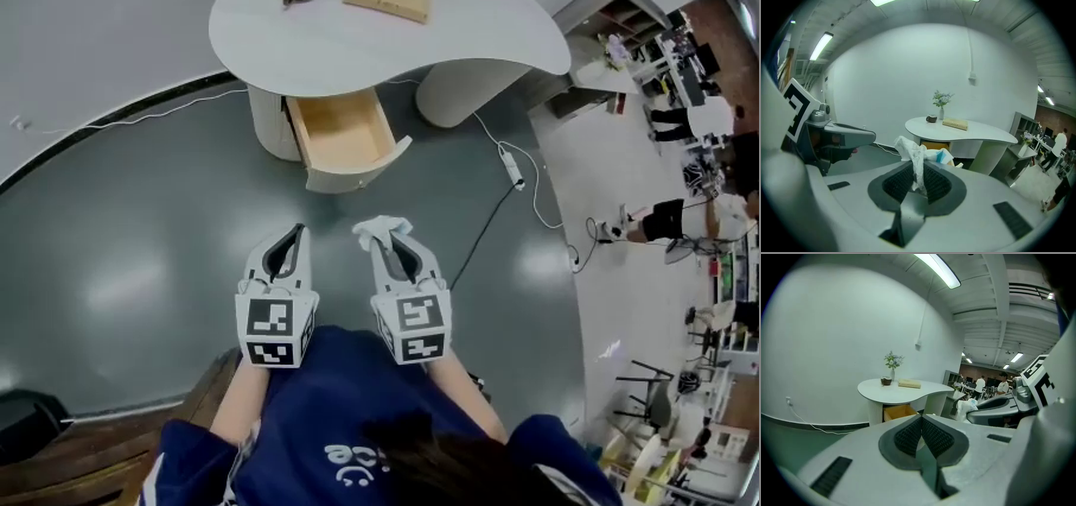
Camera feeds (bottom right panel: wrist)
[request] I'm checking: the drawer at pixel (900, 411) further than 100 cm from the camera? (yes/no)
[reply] no
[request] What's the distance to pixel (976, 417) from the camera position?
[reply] 11.0 cm
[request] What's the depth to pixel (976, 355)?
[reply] 379.9 cm
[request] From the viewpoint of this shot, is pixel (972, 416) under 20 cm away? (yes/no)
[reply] yes
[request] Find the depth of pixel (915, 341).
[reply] 105.2 cm
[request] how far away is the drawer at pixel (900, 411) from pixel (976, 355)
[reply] 515.0 cm
